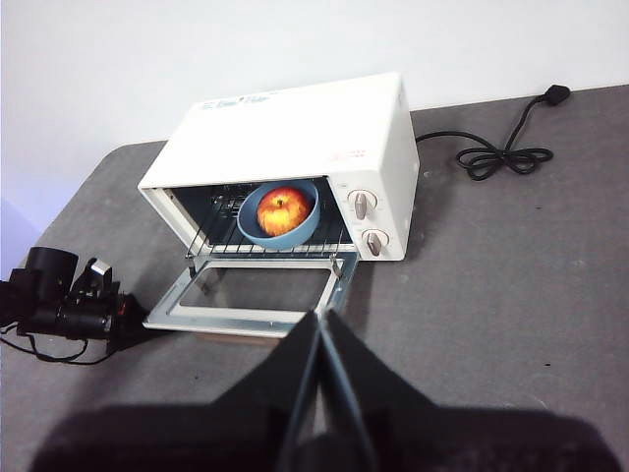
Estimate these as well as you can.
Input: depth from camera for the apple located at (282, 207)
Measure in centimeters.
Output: I'd say 58.9 centimeters.
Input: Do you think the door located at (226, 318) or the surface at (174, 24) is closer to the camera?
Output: The door located at (226, 318) is closer to the camera.
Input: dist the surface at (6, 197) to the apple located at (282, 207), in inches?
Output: I get 50.4 inches.
